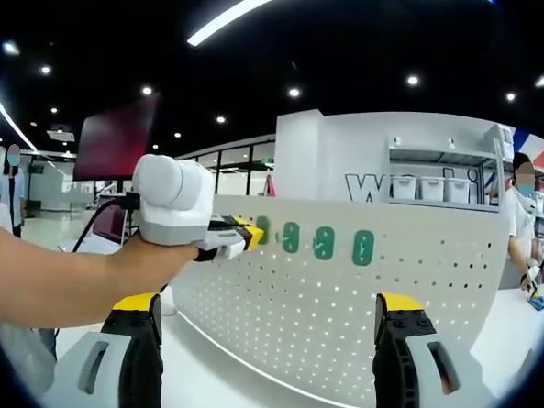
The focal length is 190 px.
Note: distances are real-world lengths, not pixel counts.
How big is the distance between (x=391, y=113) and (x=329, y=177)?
4.538 ft

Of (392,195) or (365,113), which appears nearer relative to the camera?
(392,195)

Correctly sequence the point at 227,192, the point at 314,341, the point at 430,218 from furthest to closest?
1. the point at 227,192
2. the point at 314,341
3. the point at 430,218

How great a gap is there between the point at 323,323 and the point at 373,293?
0.288 feet

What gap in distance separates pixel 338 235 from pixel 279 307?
0.154 metres

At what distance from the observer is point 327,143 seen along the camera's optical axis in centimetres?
275.5

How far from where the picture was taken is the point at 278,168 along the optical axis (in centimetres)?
290.2

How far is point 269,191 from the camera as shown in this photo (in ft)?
9.363

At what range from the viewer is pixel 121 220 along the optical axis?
660 mm

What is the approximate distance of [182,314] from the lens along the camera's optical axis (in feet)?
1.564

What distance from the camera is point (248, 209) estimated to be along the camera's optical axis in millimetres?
325

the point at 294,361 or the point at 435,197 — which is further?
the point at 435,197

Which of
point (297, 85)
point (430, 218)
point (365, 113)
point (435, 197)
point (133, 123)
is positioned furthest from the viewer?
point (297, 85)

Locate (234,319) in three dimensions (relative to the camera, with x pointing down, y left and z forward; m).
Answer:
(0.236, 0.076, 0.340)

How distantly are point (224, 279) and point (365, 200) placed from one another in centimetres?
245.6

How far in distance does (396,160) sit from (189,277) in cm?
251.2

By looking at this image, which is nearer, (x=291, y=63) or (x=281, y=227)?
(x=281, y=227)

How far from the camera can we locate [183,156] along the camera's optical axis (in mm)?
5812

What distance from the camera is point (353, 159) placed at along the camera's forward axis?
2.515 m

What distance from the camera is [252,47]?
1938 millimetres

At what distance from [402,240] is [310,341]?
20.4cm

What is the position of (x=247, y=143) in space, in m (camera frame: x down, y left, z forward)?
(-1.398, 0.566, 4.305)

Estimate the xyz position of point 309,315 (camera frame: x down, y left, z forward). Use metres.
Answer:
(0.166, -0.057, 0.250)
